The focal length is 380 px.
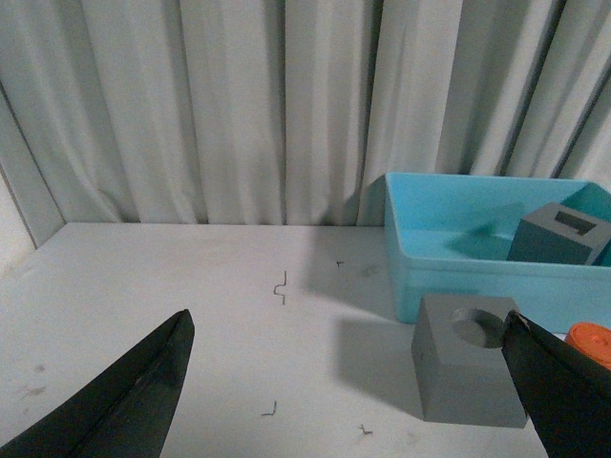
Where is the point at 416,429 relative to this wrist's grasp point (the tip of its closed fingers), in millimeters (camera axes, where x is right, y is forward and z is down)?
(94, 247, 159)

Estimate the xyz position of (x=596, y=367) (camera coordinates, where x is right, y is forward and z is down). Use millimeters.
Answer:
(59, 77, 27)

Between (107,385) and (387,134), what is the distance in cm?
53.3

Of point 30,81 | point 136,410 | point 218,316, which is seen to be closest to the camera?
point 136,410

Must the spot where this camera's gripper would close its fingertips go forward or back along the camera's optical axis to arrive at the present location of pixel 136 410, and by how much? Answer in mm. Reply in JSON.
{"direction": "back", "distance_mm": 29}

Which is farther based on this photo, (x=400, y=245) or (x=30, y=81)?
(x=30, y=81)

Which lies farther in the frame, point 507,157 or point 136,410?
point 507,157

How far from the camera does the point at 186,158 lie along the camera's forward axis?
603 mm

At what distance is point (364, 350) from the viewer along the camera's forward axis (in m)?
0.429

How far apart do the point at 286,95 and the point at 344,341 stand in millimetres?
337

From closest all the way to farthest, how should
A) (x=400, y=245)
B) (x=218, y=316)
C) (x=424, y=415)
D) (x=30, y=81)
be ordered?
(x=424, y=415) → (x=400, y=245) → (x=218, y=316) → (x=30, y=81)

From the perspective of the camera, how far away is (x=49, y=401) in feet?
1.235

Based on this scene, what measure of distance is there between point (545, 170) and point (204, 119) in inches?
20.79

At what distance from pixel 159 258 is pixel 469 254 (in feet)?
1.553

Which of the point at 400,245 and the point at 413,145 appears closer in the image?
the point at 400,245

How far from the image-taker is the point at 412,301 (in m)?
0.439

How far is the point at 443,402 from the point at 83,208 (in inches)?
24.82

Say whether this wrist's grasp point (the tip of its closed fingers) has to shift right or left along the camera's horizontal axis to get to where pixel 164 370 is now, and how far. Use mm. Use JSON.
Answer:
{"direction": "left", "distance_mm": 40}

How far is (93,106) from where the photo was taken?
563mm

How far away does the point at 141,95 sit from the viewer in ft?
1.755

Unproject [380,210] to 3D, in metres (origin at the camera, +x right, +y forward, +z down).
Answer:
(0.125, 0.635, -0.040)

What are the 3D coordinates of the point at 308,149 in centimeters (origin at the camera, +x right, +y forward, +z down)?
(0.5, 57.1, -12.7)

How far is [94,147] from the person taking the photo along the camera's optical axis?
0.600 m

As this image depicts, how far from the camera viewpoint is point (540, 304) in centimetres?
42.3

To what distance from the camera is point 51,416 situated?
6.5 cm

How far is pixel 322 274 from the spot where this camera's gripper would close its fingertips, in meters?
0.446

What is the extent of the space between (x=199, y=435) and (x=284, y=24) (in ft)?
1.589
